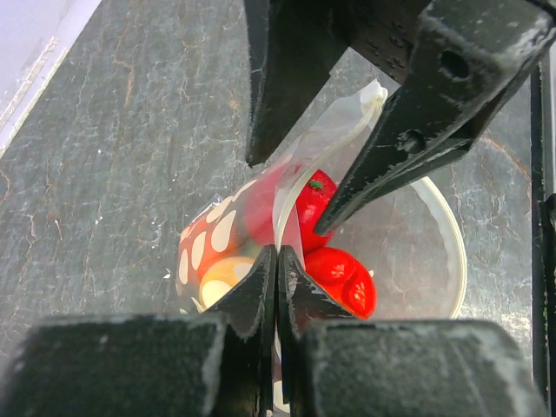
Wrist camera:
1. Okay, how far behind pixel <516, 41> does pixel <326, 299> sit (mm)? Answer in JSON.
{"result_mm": 22}
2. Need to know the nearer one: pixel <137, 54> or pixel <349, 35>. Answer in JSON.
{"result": "pixel <349, 35>"}
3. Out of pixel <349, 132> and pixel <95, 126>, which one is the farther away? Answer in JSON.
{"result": "pixel <95, 126>"}
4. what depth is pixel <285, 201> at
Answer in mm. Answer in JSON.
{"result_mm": 146}
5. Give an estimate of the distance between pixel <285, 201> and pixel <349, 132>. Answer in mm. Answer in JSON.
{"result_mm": 61}
